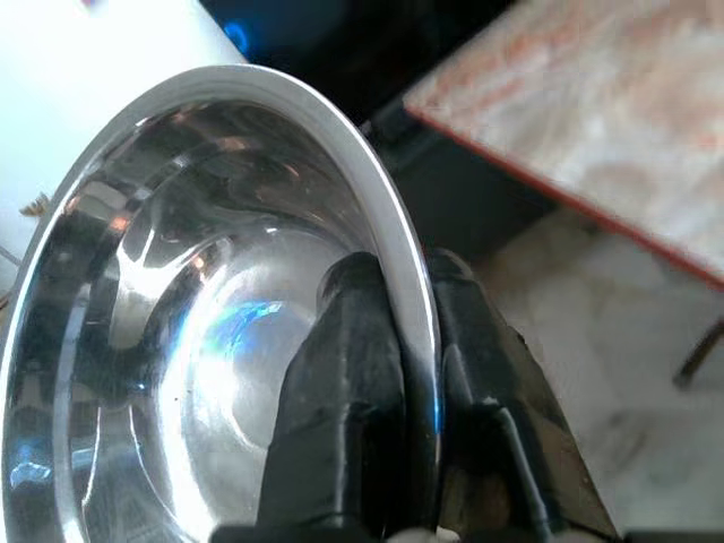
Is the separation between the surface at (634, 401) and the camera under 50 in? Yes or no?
yes
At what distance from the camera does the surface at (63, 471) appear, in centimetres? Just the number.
13.4
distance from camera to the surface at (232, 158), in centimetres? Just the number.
12.5
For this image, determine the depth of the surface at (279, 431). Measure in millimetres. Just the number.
59
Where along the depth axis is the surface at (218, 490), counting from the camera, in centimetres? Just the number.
13.3
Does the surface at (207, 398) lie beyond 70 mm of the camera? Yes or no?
yes
